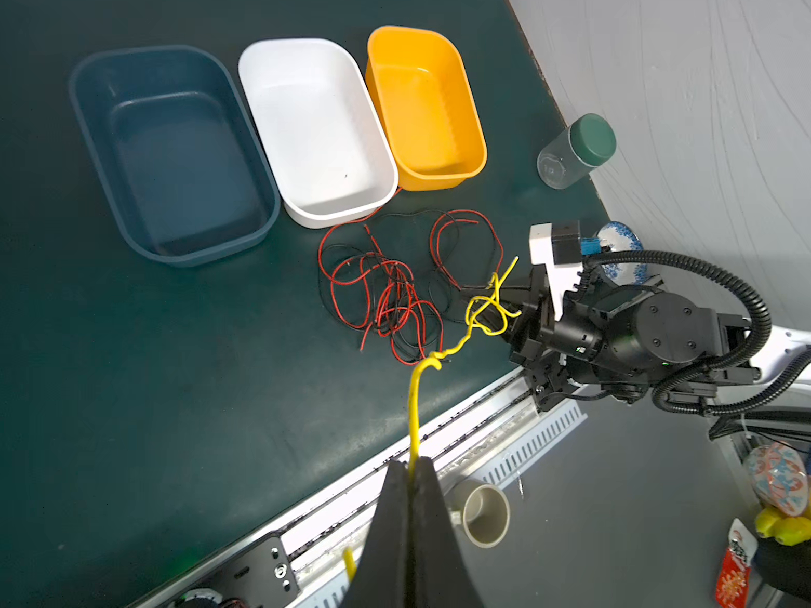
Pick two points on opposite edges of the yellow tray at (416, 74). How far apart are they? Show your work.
Physical size ≈ 25.8 cm
Edges: (401, 27), (447, 188)
Apparent size = sqrt((447 - 401)^2 + (188 - 27)^2) = 167 px
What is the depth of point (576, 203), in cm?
69.2
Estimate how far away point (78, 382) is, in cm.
37.6
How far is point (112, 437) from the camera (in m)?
0.376
